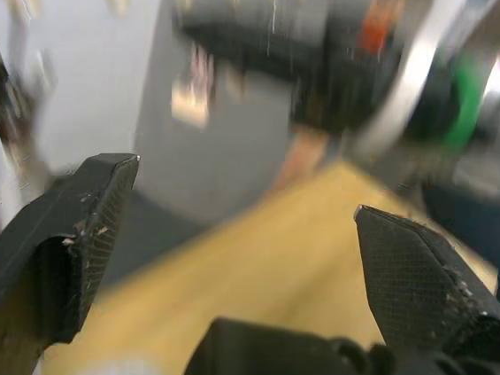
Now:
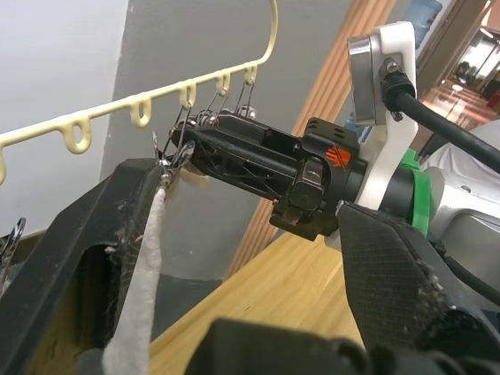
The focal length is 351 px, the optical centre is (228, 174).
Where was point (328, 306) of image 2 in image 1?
[341, 230]
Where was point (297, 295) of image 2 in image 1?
[311, 218]
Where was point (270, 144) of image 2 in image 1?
moved
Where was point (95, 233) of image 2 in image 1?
on the gripper
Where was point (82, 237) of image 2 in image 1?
on the gripper
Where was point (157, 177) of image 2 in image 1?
on the gripper
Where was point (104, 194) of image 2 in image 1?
on the gripper
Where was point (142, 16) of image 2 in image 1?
out of view
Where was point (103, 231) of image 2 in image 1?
on the gripper
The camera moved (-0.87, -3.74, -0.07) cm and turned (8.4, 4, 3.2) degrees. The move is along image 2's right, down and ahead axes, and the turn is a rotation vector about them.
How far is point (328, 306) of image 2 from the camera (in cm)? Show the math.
Match in image 1: (341, 230)
Lens distortion: small
Corrected for the turn = (341, 230) rotated by (-8.4, -4, -3.2) degrees = (322, 277)
Disparity in y = 277 - 306 = -29 px
Pixels from centre = 277 - 174 = 103 px
Depth = (focal length · move down - pixels from centre · move ahead) / disparity = (351 · (-3.74) - 103 · (-0.07)) / (-29) = (-1312.74 - (-7.21)) / (-29) = -1305.53 / (-29) = 45.0 cm
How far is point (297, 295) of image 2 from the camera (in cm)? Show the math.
Match in image 1: (311, 218)
Lens distortion: small
Corrected for the turn = (311, 218) rotated by (-8.4, -4, -3.2) degrees = (291, 266)
Disparity in y = 266 - 295 = -29 px
Pixels from centre = 266 - 174 = 92 px
Depth = (focal length · move down - pixels from centre · move ahead) / disparity = (351 · (-3.74) - 92 · (-0.07)) / (-29) = (-1312.74 - (-6.44)) / (-29) = -1306.3 / (-29) = 45.0 cm
